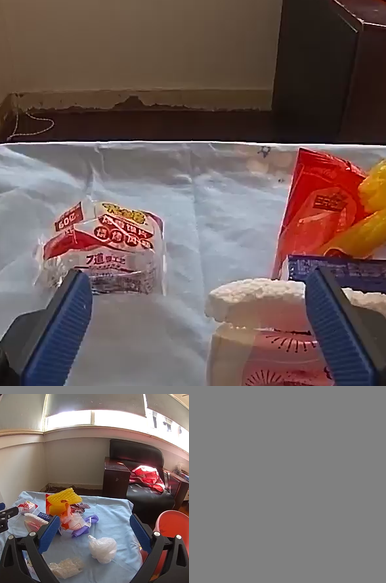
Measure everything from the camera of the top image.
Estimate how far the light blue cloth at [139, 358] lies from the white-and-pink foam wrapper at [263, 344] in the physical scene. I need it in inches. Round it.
Close to 3 inches.
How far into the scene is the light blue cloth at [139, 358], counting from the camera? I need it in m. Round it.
Depth: 0.21 meters.
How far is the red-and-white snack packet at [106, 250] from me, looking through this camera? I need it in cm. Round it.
The camera is 23 centimeters from the red-and-white snack packet at [106, 250].
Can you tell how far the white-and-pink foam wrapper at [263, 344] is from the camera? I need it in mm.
171 millimeters, roughly.
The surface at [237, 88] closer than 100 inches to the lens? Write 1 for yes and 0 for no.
1
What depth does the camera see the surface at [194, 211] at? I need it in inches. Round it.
12 inches, roughly.
